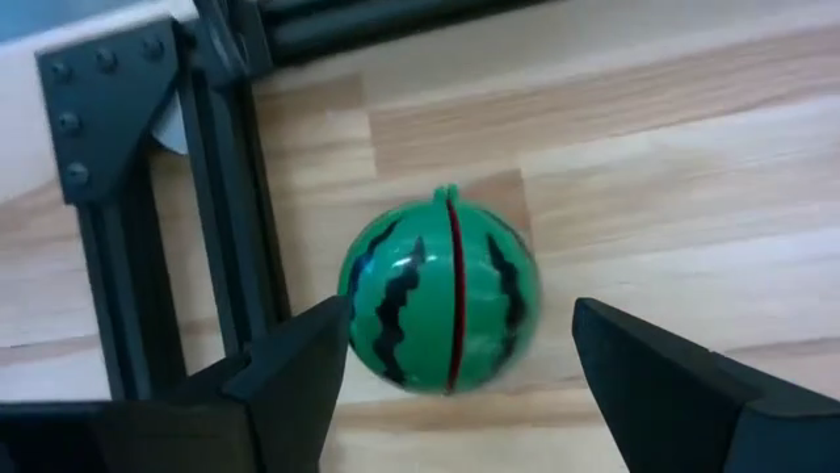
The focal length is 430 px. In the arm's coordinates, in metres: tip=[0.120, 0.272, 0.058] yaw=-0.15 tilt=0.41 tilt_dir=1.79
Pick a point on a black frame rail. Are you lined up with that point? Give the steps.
Black frame rail: pixel (231, 237)
Where the gripper would land: (462, 314)
Offset right in the image ~ -0.091 m
Offset up in the image ~ 0.023 m
Image right, in the arm's axes = (cos(yaw), sin(yaw)) = (cos(-0.15), sin(-0.15)) = (0.989, -0.149)
Image up, in the arm's axes = (-sin(yaw), cos(yaw)) = (0.149, 0.989)
Move = offset right * image right + offset up * image up = -0.091 * (0.989, -0.149) + 0.023 * (0.149, 0.989) = (-0.087, 0.036) m
Goal = tip + move = (0.120, 0.272) + (-0.087, 0.036) = (0.033, 0.308) m
Length of the move = sqrt((-0.087)**2 + 0.036**2) = 0.094 m
Lined up (within 0.02 m)? 0.094 >= 0.02, so no
